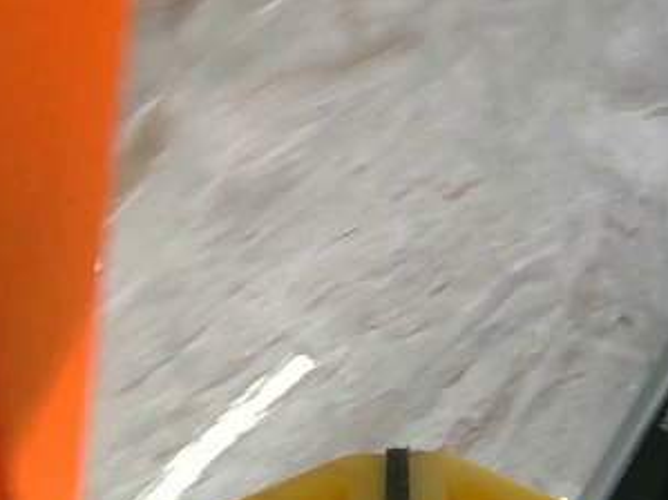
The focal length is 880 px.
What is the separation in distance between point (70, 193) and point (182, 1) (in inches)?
1.20

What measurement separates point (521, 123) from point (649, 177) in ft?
0.320

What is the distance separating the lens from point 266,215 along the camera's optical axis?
14.5 centimetres

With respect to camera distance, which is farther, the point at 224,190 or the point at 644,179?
the point at 644,179

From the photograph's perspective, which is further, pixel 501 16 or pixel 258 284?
pixel 501 16

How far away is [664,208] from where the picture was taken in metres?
0.306

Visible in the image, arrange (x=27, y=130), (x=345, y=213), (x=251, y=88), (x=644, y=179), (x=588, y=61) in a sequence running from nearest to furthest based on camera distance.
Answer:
(x=27, y=130) → (x=251, y=88) → (x=345, y=213) → (x=588, y=61) → (x=644, y=179)

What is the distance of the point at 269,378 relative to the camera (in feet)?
0.510

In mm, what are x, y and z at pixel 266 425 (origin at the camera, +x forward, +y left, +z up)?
(158, 12, -30)

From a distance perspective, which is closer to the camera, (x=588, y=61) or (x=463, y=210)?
(x=463, y=210)

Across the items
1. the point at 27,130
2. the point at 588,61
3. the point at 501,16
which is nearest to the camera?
the point at 27,130

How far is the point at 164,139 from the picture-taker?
0.124 m

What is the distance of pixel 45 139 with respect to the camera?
10.9cm

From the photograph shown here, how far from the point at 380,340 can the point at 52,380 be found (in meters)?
0.077

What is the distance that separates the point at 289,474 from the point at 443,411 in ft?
0.178

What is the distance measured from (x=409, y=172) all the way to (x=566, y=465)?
0.491ft

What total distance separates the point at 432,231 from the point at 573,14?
73 mm

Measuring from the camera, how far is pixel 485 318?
214 millimetres

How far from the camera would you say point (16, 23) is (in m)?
0.102

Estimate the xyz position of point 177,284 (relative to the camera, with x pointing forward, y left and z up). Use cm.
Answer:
(13.3, 2.3, -0.5)

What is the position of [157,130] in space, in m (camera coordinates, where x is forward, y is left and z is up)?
(0.123, 0.024, 0.017)

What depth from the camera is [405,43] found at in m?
0.163

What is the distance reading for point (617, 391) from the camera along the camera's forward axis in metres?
0.308
